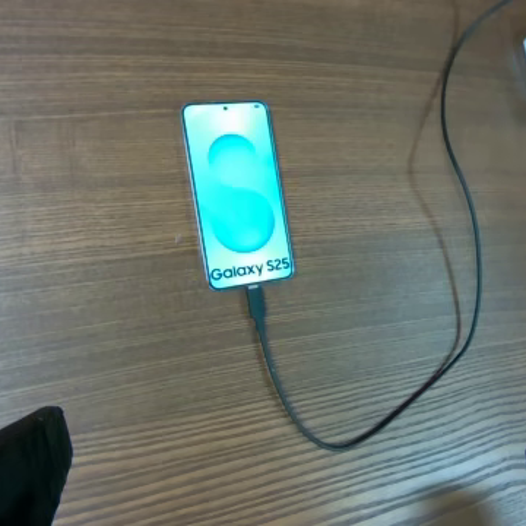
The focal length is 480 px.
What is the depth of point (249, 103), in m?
0.381
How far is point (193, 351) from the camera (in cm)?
36.2
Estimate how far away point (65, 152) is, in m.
0.339
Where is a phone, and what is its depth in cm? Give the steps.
Pixel: (246, 247)
Edges: (222, 103), (251, 282)
Size in pixels = sqrt((251 - 222)^2 + (282 - 103)^2) = 181 px
Actual size ≈ 14.3 cm
Depth = focal length * actual size / size in pixels = 480 * 14.3 / 181 = 37.9 cm
